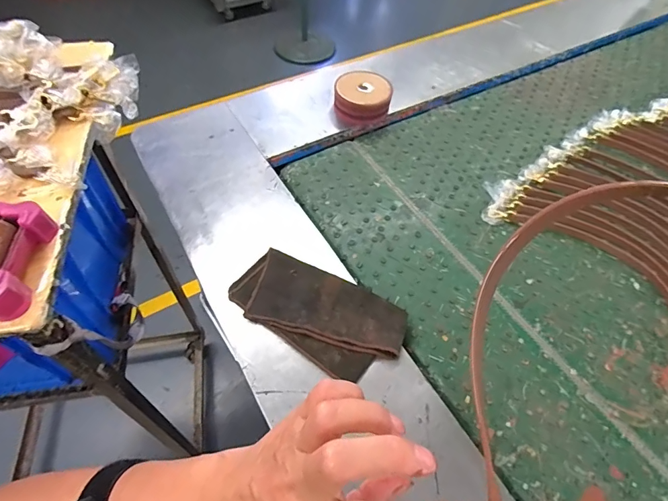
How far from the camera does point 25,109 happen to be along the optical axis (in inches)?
18.17

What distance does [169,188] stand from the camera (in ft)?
2.44

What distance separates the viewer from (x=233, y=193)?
0.73 meters

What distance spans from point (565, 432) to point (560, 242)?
335mm

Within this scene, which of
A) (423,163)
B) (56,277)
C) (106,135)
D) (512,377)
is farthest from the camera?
(423,163)

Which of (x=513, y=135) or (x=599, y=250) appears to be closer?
(x=599, y=250)

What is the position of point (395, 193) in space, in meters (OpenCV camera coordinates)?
(0.119, -0.111, 0.781)

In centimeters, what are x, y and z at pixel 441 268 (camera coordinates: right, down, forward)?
(18.2, 3.0, 68.2)

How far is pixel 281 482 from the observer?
218 millimetres

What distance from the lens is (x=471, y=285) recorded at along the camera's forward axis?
67.1 centimetres

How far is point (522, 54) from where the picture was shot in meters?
1.05

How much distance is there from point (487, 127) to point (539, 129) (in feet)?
0.39

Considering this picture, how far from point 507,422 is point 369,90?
2.165 feet

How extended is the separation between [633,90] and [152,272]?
58.75 inches

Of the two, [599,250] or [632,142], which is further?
[632,142]

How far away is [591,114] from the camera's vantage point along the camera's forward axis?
36.37 inches

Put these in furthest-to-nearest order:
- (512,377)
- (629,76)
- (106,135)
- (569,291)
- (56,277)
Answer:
(629,76) → (569,291) → (512,377) → (106,135) → (56,277)

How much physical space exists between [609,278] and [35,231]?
0.81 metres

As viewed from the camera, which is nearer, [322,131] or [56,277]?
[56,277]

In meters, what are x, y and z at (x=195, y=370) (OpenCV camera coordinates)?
(-0.454, 0.393, 1.326)

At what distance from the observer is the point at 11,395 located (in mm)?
620

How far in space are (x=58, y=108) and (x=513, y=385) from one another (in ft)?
2.28

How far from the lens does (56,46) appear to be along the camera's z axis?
1.768ft
